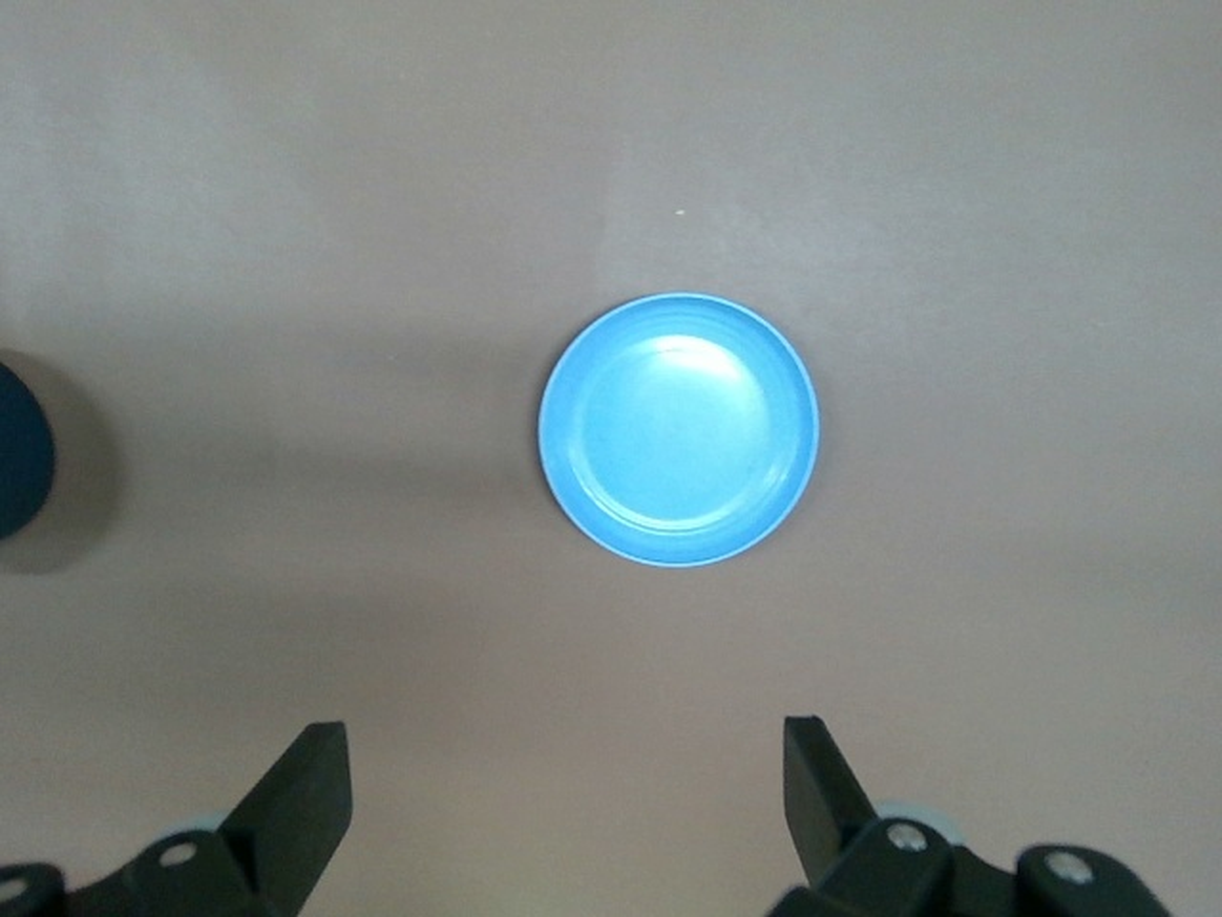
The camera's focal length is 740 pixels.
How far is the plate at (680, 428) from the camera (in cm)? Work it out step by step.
Real size ≈ 19.9 cm
Opposite edges: (539, 430), (820, 430)
Size in pixels = 820 − 539 = 281 px
Depth = focal length × real size / size in pixels = 740 × 19.9 / 281 = 52.4 cm
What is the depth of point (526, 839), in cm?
61.9
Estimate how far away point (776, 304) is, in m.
0.525
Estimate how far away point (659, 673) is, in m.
0.586
